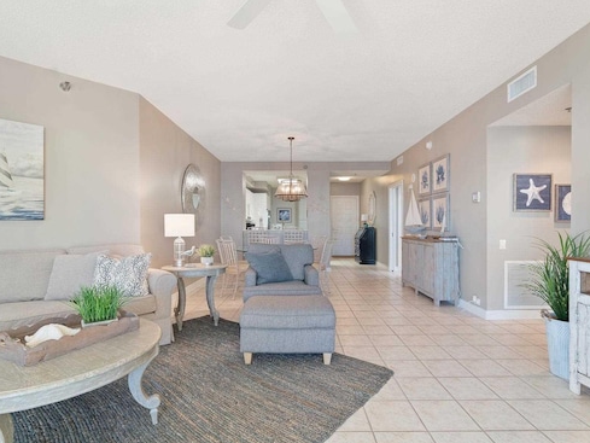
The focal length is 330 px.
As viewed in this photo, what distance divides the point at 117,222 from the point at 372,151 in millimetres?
5038

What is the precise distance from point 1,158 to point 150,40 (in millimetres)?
1810

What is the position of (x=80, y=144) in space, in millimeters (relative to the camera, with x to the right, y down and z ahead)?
(-2325, -836, 3588)

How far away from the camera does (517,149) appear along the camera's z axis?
393cm

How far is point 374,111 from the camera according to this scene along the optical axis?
4497 mm

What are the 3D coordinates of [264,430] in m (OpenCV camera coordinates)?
(-0.17, 1.19, 1.85)

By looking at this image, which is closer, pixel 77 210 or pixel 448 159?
pixel 77 210

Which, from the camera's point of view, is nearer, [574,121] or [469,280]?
[574,121]

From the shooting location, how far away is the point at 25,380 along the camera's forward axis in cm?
143

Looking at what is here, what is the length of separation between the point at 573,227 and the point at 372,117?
283 cm

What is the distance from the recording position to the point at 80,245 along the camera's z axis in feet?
11.6

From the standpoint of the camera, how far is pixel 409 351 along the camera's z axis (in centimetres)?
301

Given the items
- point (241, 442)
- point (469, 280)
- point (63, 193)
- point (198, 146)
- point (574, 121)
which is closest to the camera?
point (241, 442)

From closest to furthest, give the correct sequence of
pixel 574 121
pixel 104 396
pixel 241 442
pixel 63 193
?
pixel 241 442 → pixel 104 396 → pixel 574 121 → pixel 63 193

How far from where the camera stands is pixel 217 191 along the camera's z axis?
7716mm

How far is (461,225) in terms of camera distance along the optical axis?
4558mm

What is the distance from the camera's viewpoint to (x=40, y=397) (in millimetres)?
1401

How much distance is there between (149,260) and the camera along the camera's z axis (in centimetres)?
317

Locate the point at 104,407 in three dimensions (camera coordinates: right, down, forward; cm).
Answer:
(-121, 118, 208)

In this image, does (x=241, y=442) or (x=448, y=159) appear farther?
(x=448, y=159)

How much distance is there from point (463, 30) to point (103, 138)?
146 inches

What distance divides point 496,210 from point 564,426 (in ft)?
8.43

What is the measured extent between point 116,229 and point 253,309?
2125 mm
